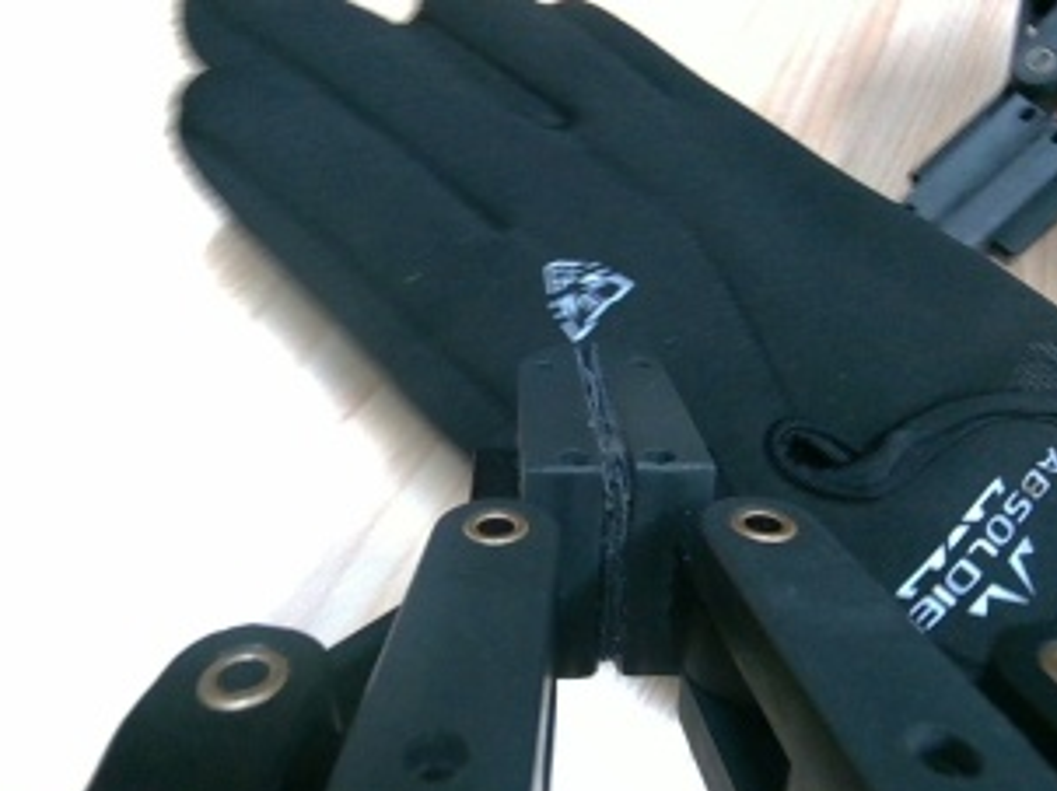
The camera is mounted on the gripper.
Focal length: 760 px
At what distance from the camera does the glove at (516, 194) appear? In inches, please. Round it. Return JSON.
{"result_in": 5}
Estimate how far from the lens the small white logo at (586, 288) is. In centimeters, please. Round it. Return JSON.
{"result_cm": 12}
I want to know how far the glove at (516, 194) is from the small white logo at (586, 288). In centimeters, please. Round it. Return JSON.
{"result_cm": 2}
